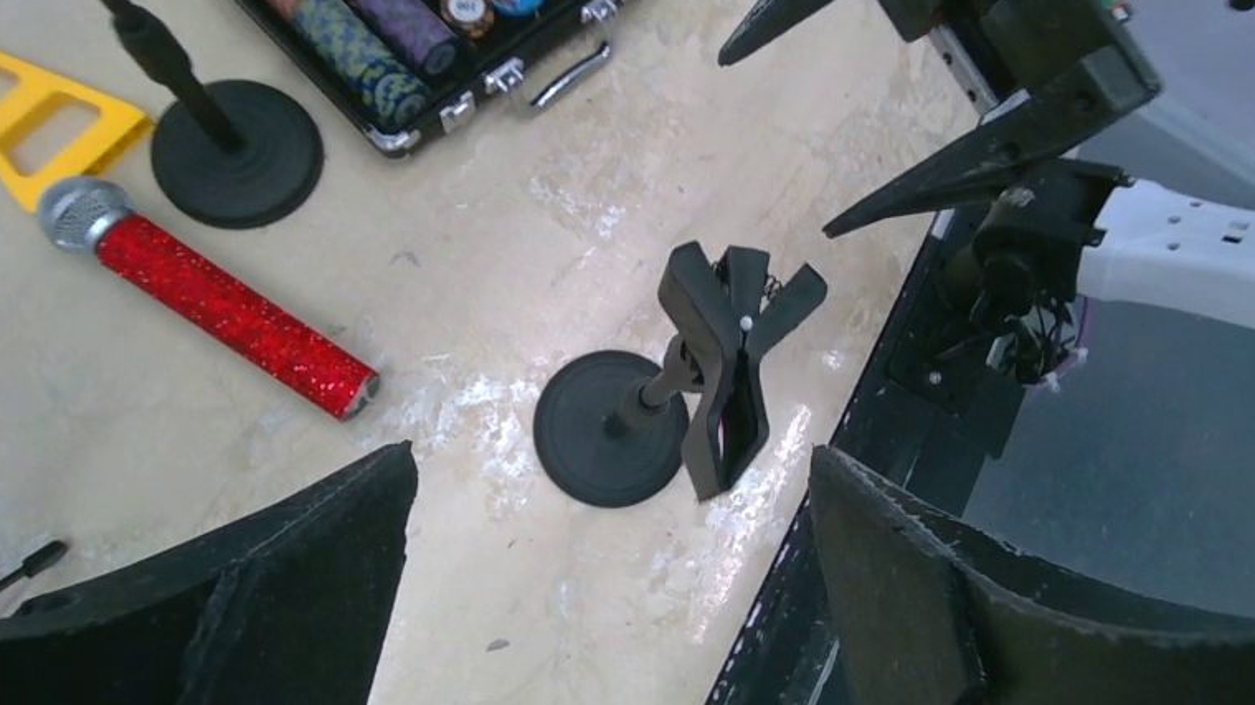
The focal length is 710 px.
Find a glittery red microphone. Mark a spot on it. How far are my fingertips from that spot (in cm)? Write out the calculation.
Where the fingertips would meet: at (611, 459), depth: about 14.8 cm
Glittery red microphone: at (202, 296), depth: about 44.0 cm
Ahead = object depth - fingertip depth = 44.0 - 14.8 = 29.2 cm
Right of the fingertips: about -27.2 cm
Down from the fingertips: about -5.3 cm
Straight-line distance = sqrt(ahead^2 + right^2 + down^2) = sqrt(29.2^2 + (-27.2)^2 + (-5.3)^2) = 40.3 cm
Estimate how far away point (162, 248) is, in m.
0.442
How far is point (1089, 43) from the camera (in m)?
0.234
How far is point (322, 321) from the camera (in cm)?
48.6
